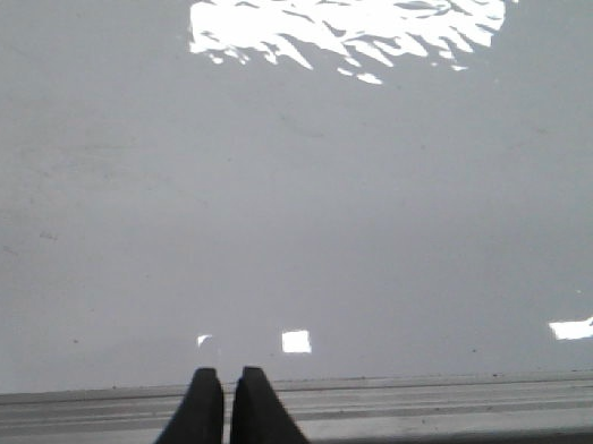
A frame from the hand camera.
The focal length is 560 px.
- gripper line to the rail @ x=412, y=411, vertical (wrist cam): 4 cm down
- TCP to the rail @ x=412, y=411 along tool axis: 5 cm
- the rail @ x=412, y=411 left-right offset: 6 cm to the right
